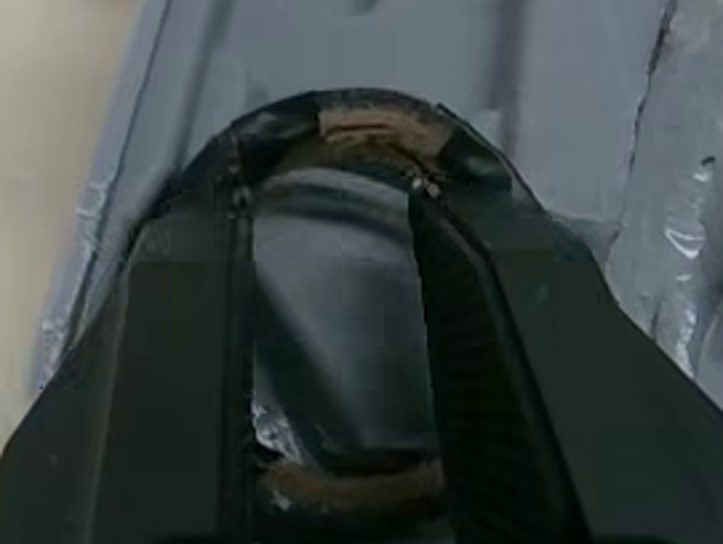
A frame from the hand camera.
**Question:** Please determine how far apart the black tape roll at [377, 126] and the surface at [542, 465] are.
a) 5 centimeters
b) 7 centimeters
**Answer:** a)

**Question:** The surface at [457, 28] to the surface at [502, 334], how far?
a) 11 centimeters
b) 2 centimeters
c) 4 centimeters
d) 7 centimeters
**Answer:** d)

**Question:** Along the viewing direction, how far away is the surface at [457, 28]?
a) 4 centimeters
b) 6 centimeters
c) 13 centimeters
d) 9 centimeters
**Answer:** c)

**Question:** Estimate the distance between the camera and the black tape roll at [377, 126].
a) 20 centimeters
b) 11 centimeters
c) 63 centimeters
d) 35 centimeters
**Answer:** b)

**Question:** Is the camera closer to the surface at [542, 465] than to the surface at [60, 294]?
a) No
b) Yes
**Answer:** b)

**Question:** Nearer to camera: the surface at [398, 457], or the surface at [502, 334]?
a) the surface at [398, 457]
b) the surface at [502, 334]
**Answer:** b)

